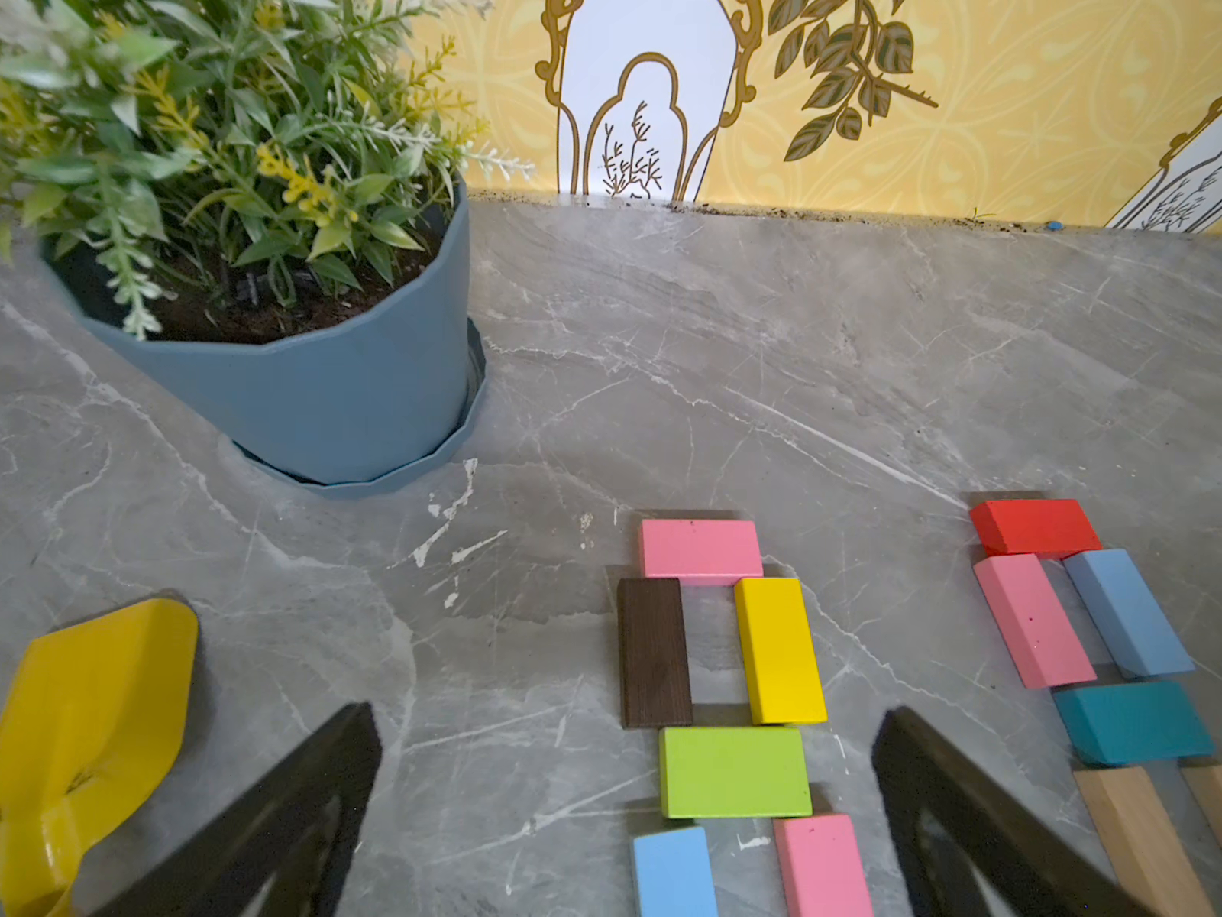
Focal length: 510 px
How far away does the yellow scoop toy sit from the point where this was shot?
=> 17.9 cm
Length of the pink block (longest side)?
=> 6.1 cm
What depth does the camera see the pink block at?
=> 25.8 cm
